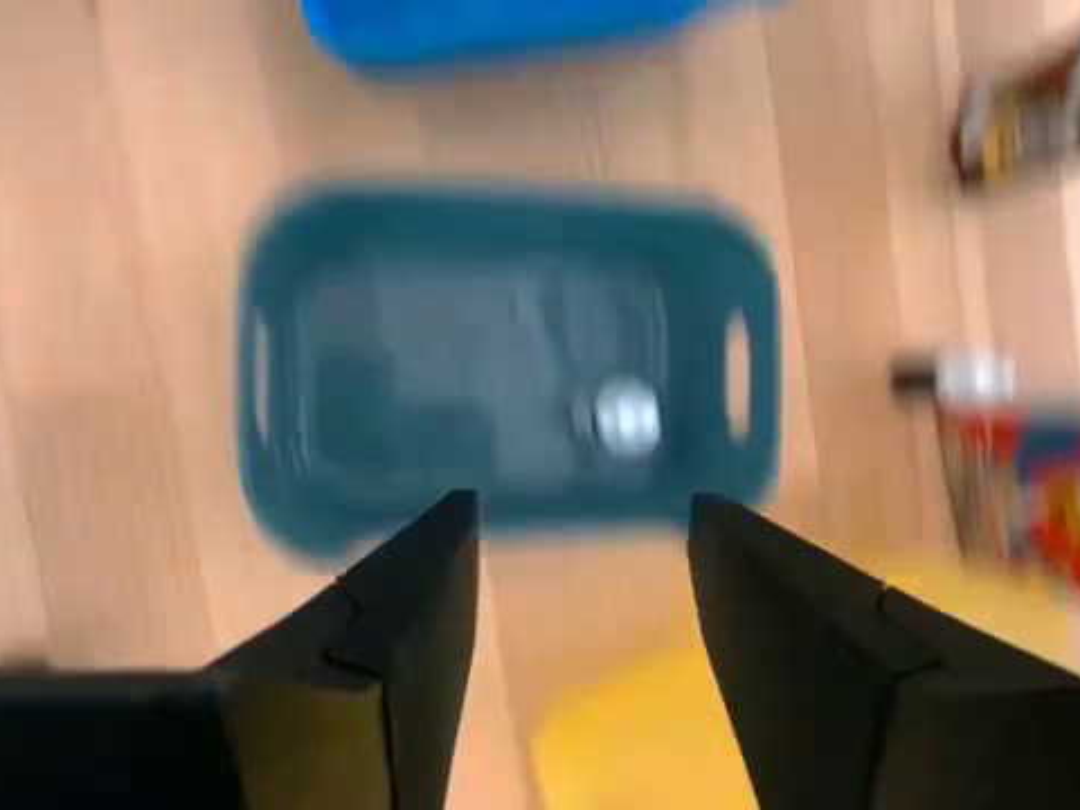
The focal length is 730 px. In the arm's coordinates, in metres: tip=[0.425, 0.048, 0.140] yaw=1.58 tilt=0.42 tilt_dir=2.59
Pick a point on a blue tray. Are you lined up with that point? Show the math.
Blue tray: pixel (453, 307)
Going straight down, the gripper lands at: (455, 450)
Gap right in the image ≈ -0.001 m
Gap up in the image ≈ 0.051 m
Image right, in the arm's axes = (cos(yaw), sin(yaw)) = (cos(1.58), sin(1.58)) = (-0.009, 1.000)
Image up, in the arm's axes = (-sin(yaw), cos(yaw)) = (-1.000, -0.009)
Move = gap right × image right + gap up × image up = -0.001 × (-0.009, 1.000) + 0.051 × (-1.000, -0.009) = (-0.051, -0.001) m
Goal = tip + move = (0.425, 0.048) + (-0.051, -0.001) = (0.374, 0.047) m
Distance to move = √((-0.051)² + (-0.001)²) = 0.051 m
Lined up (within 0.02 m)? 0.051 ≥ 0.02, so no
